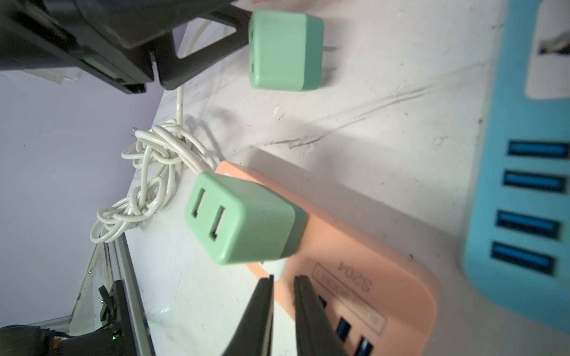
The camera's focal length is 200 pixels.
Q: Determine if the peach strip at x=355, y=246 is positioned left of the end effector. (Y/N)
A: N
